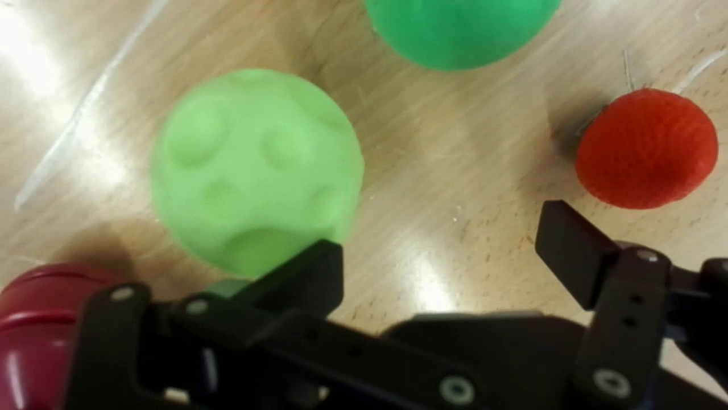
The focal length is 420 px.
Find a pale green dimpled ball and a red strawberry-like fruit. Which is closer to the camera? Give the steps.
Pale green dimpled ball: pixel (256, 165), depth ≈ 11.8 cm
Red strawberry-like fruit: pixel (645, 149), depth ≈ 14.2 cm
Comparison: 11.8 < 14.2
Closer to the camera: pale green dimpled ball
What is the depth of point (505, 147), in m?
0.177
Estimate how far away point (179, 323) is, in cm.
8.8
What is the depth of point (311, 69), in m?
0.156
